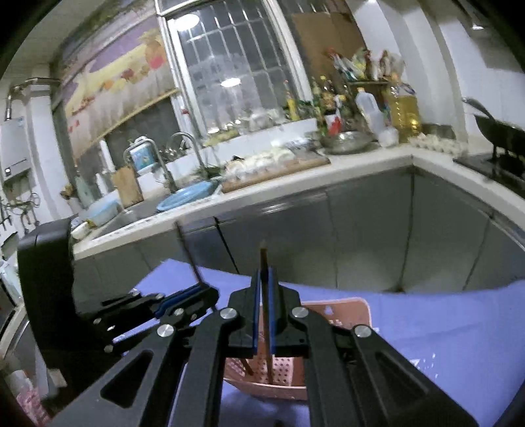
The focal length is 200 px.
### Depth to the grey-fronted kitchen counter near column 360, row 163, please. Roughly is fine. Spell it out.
fifty-nine centimetres

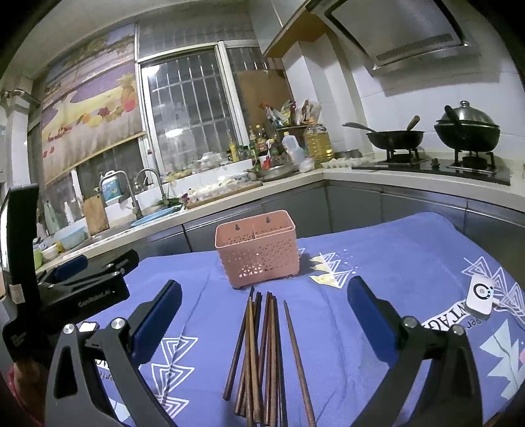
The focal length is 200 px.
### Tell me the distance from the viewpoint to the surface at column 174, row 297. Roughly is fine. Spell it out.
ten centimetres

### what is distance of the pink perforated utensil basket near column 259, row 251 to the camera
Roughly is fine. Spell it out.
forty centimetres

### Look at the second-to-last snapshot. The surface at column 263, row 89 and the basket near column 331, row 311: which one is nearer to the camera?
the basket near column 331, row 311

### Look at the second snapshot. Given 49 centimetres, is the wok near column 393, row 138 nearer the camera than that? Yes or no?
no

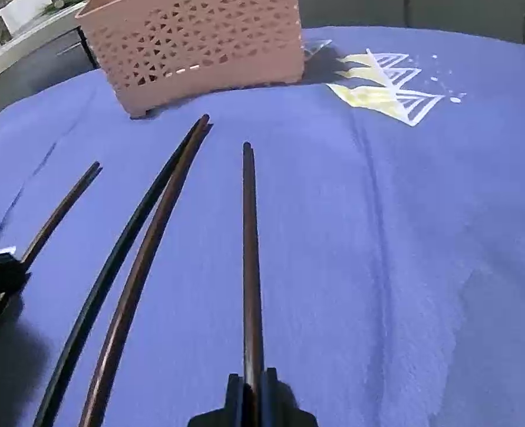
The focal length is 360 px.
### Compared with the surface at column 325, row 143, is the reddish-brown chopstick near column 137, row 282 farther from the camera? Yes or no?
no

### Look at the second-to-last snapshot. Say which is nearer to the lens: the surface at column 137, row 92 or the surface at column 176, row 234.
the surface at column 176, row 234

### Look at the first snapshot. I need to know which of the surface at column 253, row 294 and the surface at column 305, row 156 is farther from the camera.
the surface at column 305, row 156

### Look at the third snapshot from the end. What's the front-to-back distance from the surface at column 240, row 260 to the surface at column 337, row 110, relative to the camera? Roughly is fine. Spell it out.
sixteen centimetres

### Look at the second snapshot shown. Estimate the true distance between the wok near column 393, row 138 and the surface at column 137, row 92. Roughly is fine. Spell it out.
one hundred seventy centimetres

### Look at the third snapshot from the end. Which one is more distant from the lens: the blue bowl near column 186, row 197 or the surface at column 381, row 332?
the blue bowl near column 186, row 197

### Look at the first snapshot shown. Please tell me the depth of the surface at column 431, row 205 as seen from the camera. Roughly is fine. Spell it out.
fifty-three centimetres

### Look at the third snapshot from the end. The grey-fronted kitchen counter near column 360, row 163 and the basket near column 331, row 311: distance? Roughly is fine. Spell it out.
fifty-five centimetres

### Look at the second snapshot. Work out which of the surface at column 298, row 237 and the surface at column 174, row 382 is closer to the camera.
the surface at column 174, row 382

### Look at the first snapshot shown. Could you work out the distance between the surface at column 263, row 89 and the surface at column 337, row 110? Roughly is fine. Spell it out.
fifty-two centimetres

